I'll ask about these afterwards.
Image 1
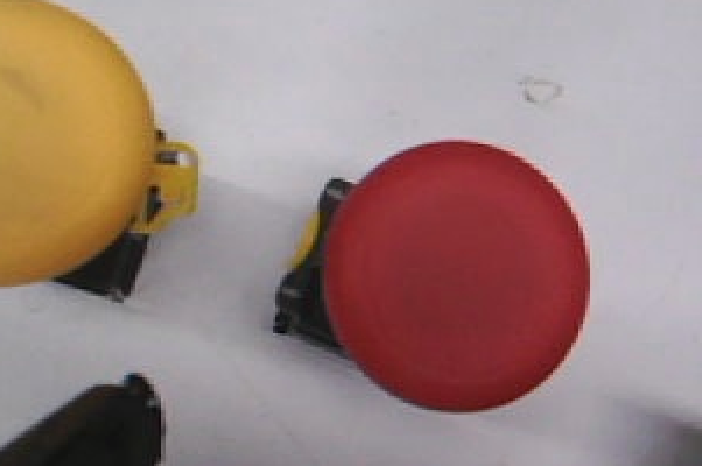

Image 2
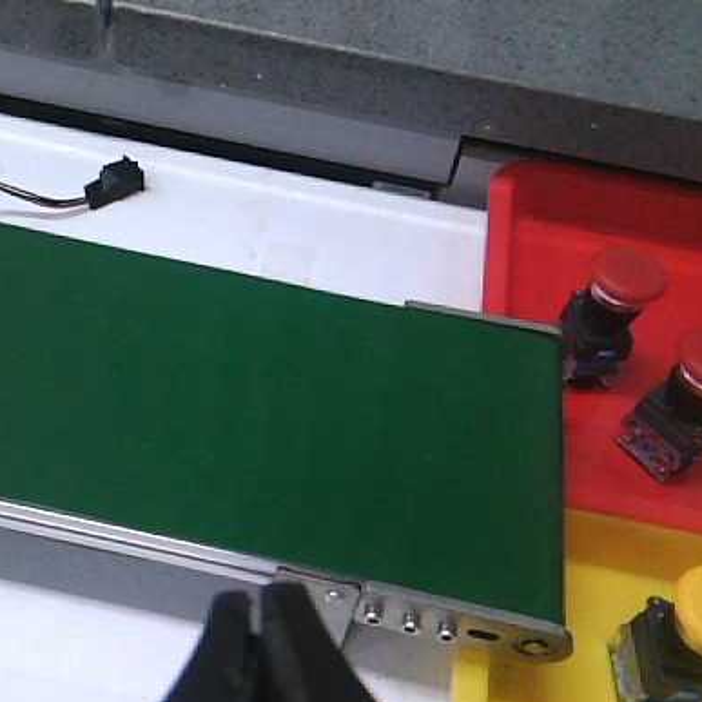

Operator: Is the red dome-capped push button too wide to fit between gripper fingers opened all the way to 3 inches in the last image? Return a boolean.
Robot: false
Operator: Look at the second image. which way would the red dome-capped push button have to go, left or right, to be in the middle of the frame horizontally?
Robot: left
